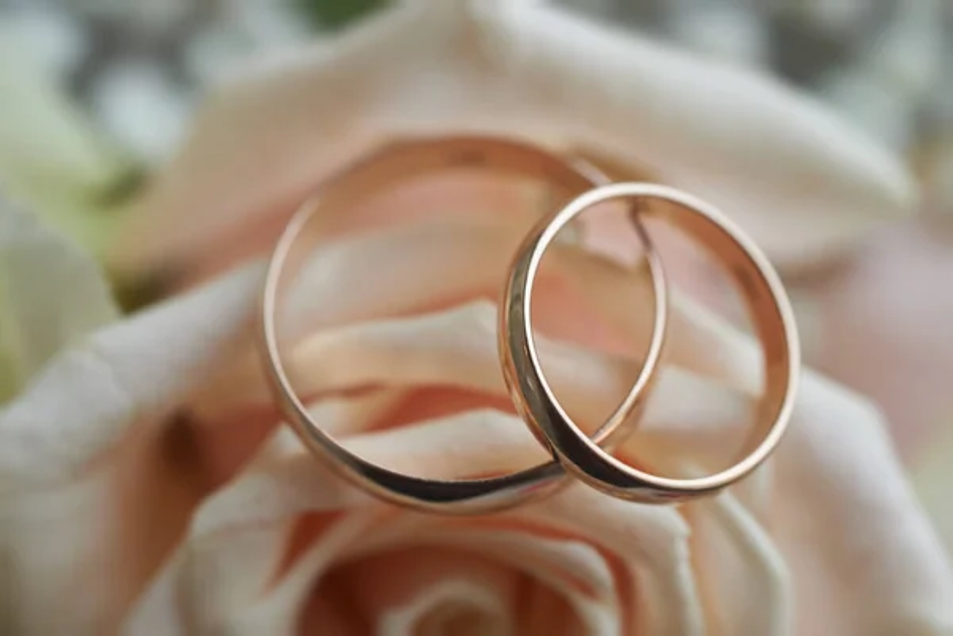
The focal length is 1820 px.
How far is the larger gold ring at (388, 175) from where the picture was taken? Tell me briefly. Around 4.6 in.
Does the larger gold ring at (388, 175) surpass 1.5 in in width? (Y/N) N
